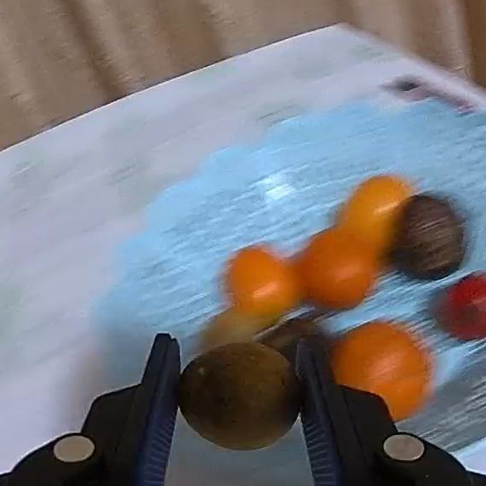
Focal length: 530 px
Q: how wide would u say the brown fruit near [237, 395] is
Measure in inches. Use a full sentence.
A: The brown fruit near [237, 395] is approximately 1.0 in in width.
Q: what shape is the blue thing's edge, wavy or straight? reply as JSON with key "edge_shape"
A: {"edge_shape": "wavy"}
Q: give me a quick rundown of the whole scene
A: A two-fingered black gripper has a brown roundish fruit between its fingers, over a light-blue scalloped surface on a white table. Several orange fruits, some dark brown round items and a red one sit on the blue surface. There's a tan curtain-like backdrop behind the table, and the shot is motion-blurred.
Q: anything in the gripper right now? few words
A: a brown, roundish fruit
